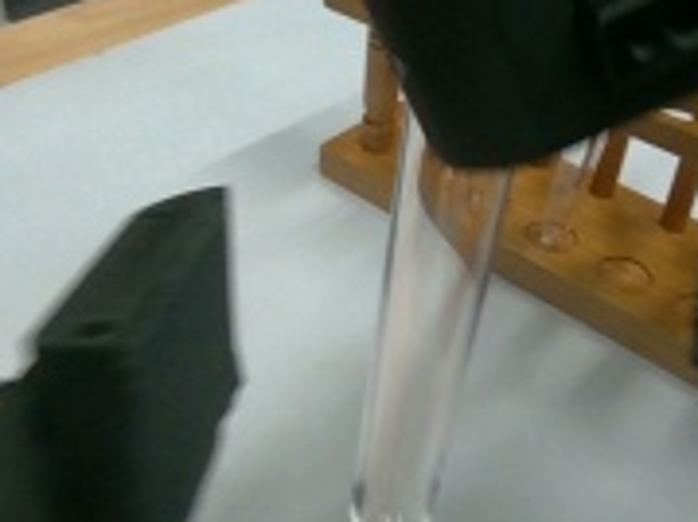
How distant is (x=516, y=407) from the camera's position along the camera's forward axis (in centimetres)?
27.1

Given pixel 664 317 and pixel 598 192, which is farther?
pixel 598 192

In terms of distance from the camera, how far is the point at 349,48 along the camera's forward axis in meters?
0.453

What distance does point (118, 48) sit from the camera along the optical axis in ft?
1.458

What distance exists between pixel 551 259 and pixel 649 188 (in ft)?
0.273

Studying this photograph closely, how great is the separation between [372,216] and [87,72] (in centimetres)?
17.8

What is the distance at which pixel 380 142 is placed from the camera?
348mm

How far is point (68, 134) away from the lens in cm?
38.1

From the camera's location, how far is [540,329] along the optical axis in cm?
29.7

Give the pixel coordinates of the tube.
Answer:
(430, 321)

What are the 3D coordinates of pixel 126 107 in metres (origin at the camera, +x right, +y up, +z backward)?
(-0.104, 0.073, -0.400)

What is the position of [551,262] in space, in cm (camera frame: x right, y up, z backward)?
(7.3, -0.1, -30.3)

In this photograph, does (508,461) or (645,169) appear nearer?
(508,461)

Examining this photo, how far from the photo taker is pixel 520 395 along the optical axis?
0.275m

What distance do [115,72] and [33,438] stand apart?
381 millimetres

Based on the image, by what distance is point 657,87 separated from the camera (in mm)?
81

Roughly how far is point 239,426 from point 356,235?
0.328ft

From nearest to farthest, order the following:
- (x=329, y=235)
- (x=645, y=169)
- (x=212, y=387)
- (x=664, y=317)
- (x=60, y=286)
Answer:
1. (x=212, y=387)
2. (x=664, y=317)
3. (x=60, y=286)
4. (x=329, y=235)
5. (x=645, y=169)
